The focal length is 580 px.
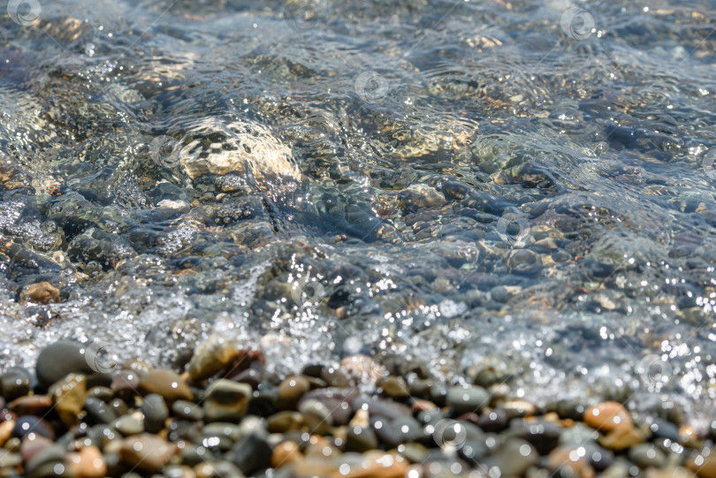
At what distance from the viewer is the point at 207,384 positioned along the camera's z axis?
263 centimetres

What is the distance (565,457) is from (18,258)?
3.15 meters

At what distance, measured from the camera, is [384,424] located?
235cm

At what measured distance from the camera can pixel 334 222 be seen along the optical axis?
3740 mm

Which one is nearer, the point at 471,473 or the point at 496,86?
the point at 471,473

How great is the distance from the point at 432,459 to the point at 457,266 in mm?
1330

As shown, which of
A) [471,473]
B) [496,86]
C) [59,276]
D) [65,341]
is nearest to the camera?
[471,473]

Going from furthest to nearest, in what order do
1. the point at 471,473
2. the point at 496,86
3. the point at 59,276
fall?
the point at 496,86 → the point at 59,276 → the point at 471,473

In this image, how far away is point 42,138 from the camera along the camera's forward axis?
174 inches

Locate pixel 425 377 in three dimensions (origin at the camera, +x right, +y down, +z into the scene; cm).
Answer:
(31, 63, 263)

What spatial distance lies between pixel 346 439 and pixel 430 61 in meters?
4.10

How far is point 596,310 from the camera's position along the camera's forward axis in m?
2.95

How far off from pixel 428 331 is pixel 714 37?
17.6 ft

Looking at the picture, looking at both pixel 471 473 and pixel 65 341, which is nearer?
pixel 471 473

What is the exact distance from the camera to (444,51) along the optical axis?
5.66 metres

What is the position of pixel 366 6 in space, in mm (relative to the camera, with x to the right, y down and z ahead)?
(95, -2628, 6555)

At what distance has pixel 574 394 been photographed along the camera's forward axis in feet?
8.21

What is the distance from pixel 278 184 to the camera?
397 centimetres

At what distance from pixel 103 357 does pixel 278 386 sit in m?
0.86

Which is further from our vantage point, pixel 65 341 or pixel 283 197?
pixel 283 197

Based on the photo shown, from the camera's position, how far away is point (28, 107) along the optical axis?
4672 millimetres

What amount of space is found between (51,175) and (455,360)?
3.15m

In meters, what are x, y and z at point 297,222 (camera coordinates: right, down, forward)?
(-0.39, -0.11, 3.73)
